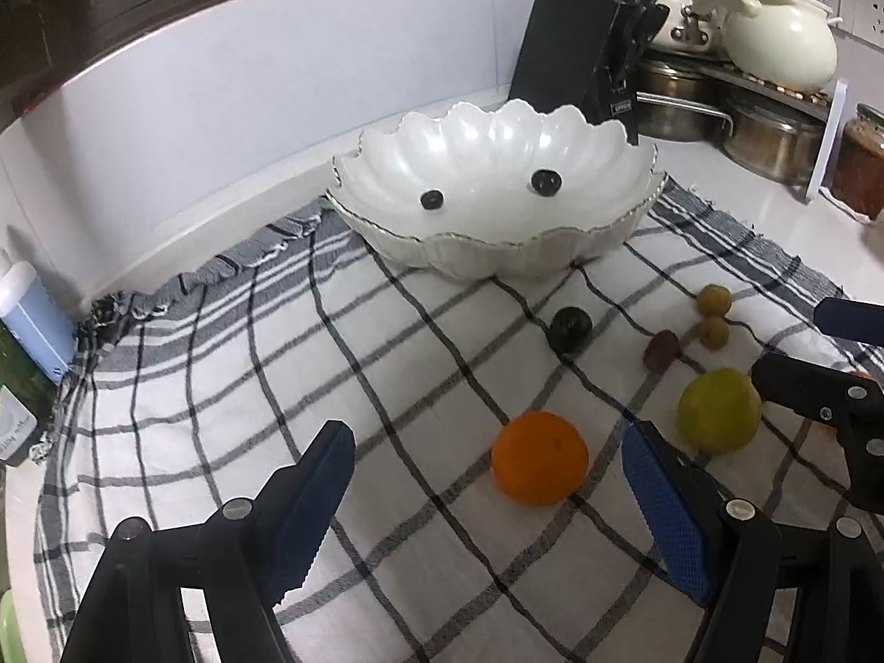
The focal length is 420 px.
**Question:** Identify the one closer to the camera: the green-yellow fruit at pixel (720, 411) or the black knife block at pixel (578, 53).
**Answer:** the green-yellow fruit

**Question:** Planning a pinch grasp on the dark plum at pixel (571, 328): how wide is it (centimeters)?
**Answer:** 3.1 centimeters

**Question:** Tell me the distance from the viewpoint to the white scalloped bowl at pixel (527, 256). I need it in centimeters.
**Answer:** 25.1 centimeters

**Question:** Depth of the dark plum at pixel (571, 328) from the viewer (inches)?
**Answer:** 9.9 inches

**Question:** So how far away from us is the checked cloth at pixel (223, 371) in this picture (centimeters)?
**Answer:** 26.0 centimeters

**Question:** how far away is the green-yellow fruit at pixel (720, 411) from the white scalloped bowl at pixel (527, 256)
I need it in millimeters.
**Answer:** 143 millimeters

